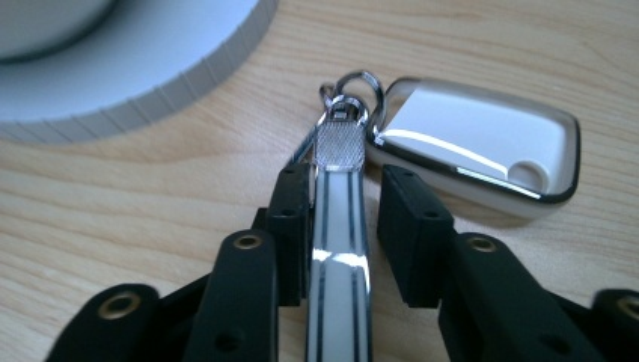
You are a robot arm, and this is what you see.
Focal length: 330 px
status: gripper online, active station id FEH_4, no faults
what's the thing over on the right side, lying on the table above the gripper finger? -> it's a glossy white key fob with a shiny dark rim.
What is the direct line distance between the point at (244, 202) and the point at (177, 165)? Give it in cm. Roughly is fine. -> 3 centimetres
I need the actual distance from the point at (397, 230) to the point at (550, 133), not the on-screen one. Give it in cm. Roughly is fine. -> 7 centimetres
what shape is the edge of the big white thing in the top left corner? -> round, curved
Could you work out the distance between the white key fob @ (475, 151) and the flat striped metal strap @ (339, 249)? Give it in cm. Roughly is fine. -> 6 centimetres
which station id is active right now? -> the active station id is FEH_4.
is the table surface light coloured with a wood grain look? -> yes, it is
